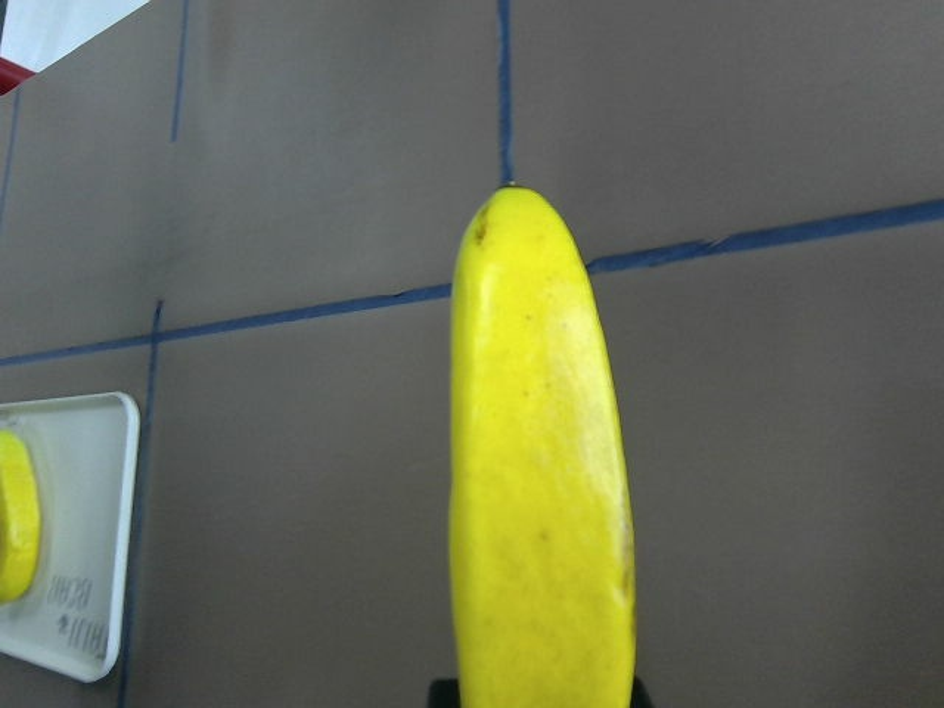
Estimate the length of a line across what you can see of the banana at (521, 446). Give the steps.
Physical span ≈ 3.1 cm
Edges: (452, 446), (621, 446)
Span in pixels = 621 − 452 = 169 px
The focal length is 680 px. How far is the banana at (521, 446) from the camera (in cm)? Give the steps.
Distance = focal length × physical span ÷ span in pixels = 680 × 3.1 ÷ 169 = 12.5 cm
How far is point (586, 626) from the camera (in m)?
0.114
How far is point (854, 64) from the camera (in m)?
0.348
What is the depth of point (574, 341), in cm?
13.1
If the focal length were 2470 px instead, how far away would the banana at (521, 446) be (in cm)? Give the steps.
Distance = focal length × physical span ÷ span in pixels = 2470 × 3.1 ÷ 169 = 45.3 cm
